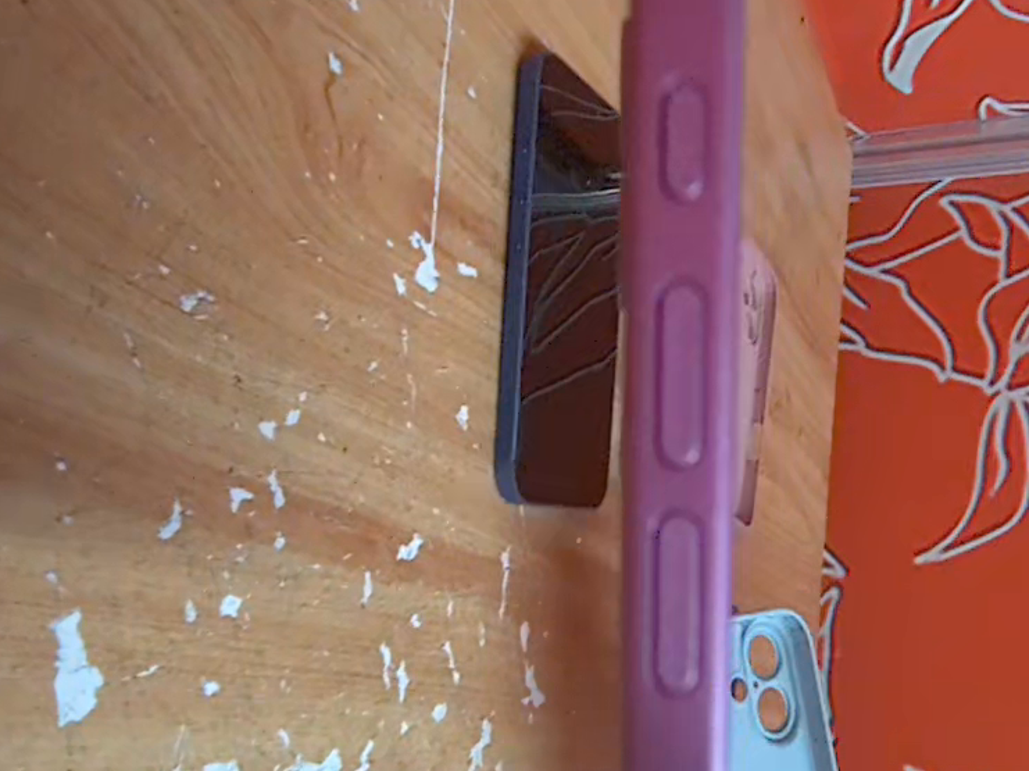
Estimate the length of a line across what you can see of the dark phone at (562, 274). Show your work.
Physical span ≈ 14.7 cm
Opposite edges: (550, 504), (574, 73)
Span in pixels = √((574 - 550)² + (504 - 73)²) = 432 px
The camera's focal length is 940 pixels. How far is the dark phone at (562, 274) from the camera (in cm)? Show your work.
Depth = focal length · physical span / span in pixels = 940 · 14.7 / 432 = 32.0 cm
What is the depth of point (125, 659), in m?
0.19
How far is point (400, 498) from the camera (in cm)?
26.8
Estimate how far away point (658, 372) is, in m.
0.06
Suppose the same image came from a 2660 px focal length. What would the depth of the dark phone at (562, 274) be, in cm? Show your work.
Depth = focal length · physical span / span in pixels = 2660 · 14.7 / 432 = 90.5 cm
